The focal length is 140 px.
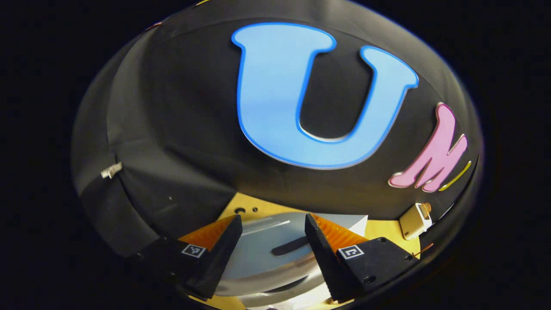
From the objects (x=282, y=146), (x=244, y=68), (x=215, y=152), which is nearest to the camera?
(x=244, y=68)

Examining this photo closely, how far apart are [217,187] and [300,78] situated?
0.517 metres

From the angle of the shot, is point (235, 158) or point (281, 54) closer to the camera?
point (281, 54)

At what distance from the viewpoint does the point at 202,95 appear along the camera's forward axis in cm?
22.7

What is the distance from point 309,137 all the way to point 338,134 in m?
0.057

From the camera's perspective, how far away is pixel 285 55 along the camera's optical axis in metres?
0.158

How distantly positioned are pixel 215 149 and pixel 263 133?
0.461ft

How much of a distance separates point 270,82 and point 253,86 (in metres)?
0.031

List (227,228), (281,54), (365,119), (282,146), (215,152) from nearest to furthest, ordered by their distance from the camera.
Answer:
(227,228) → (281,54) → (365,119) → (282,146) → (215,152)

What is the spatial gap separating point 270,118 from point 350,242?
0.237 m

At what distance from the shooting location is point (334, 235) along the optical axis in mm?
96

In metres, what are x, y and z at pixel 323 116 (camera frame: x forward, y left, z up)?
(0.221, -0.084, 0.085)

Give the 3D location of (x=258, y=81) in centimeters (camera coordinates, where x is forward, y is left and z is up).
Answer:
(19.6, 2.7, 14.8)

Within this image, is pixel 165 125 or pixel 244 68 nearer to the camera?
pixel 244 68

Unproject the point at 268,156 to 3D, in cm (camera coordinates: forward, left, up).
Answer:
(30.9, 1.5, 0.5)

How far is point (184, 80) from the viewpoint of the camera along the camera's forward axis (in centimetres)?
20.4

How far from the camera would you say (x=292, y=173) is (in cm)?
33.2

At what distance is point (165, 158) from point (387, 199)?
79.6 centimetres

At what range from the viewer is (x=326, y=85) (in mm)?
182

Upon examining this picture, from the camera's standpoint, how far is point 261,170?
0.346 meters

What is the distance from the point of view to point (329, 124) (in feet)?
0.750

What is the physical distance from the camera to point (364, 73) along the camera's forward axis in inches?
5.81

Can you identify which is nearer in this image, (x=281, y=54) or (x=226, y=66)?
(x=281, y=54)
